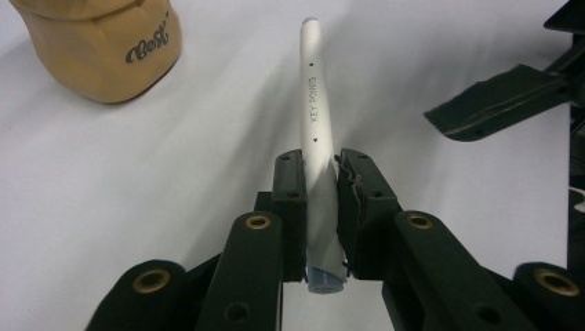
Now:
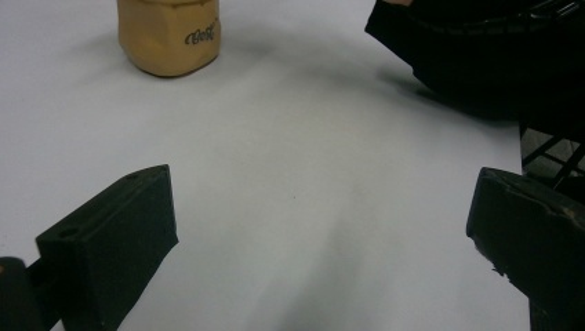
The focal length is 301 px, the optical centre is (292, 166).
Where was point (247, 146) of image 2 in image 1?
[227, 206]
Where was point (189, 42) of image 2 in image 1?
[133, 59]
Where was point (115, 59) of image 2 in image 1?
[44, 79]
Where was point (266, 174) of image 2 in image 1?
hidden
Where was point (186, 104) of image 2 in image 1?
[145, 144]
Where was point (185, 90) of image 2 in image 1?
[142, 120]
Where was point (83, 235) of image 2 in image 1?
on the gripper
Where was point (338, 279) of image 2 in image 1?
out of view
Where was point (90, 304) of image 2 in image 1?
on the gripper
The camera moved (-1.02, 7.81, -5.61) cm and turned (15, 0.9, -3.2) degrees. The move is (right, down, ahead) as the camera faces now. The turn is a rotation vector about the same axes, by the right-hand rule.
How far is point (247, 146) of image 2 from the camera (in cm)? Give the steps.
Same point in image 1: (227, 206)
Lens distortion: small
With the camera's turn undone = (227, 206) rotated by (-15, -0.9, 3.2) degrees = (213, 287)
Disparity in y = 287 - 146 = 141 px
Pixels from centre = 287 - 166 = 121 px
Depth = (focal length · move down - pixels from centre · move ahead) / disparity = (301 · 7.81 - 121 · (-5.61)) / 141 = (2350.81 - (-678.81)) / 141 = 3029.62 / 141 = 21.5 cm
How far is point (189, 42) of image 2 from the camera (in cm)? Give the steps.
Same point in image 1: (133, 59)
Lens distortion: small
With the camera's turn undone = (133, 59) rotated by (-15, -0.9, 3.2) degrees = (140, 133)
Disparity in y = 133 - 42 = 91 px
Pixels from centre = 133 - 166 = -33 px
Depth = (focal length · move down - pixels from centre · move ahead) / disparity = (301 · 7.81 - (-33) · (-5.61)) / 91 = (2350.81 - 185.13) / 91 = 2165.68 / 91 = 23.8 cm
